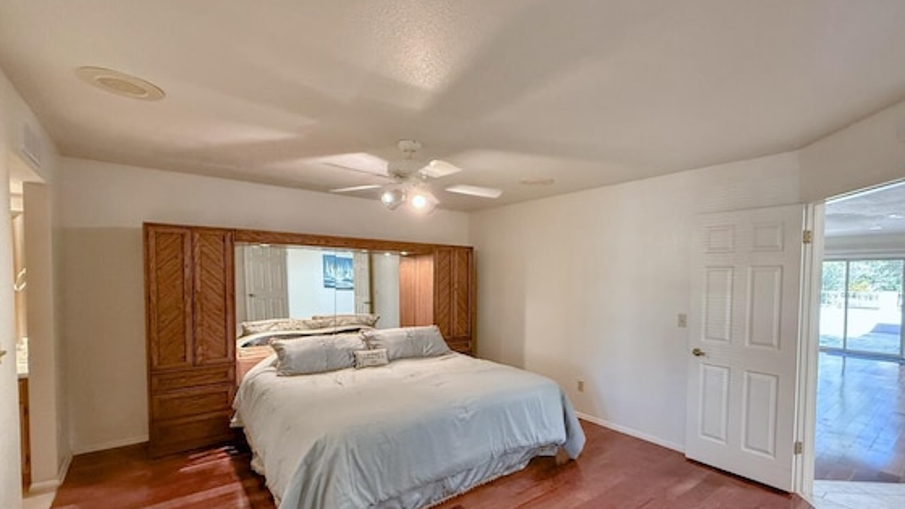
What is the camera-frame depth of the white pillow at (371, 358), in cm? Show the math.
Edges: (354, 359), (387, 357)
Actual span across the view ≈ 30.8 cm
Apparent span = √((387 - 354)² + (359 - 357)²) = 33 px
Focal length ≈ 410 px
Distance = focal length × actual span / apparent span = 410 × 30.8 / 33 = 382.7 cm
